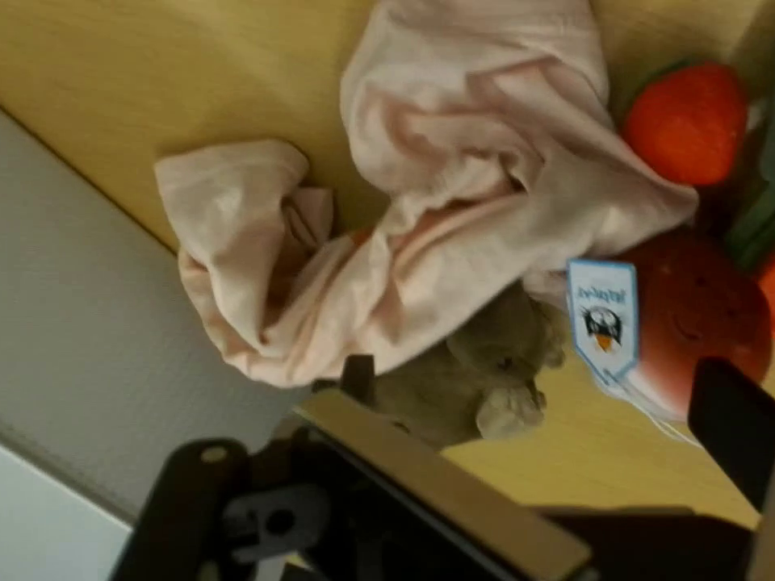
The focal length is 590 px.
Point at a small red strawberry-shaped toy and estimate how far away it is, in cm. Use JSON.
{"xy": [687, 121], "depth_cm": 22.0}
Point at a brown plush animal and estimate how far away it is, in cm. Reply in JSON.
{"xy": [437, 394], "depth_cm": 30.8}
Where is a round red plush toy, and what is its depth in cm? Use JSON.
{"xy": [703, 314], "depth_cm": 21.7}
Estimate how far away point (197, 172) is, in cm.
31.2
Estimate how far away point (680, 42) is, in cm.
24.0
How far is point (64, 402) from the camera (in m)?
0.30
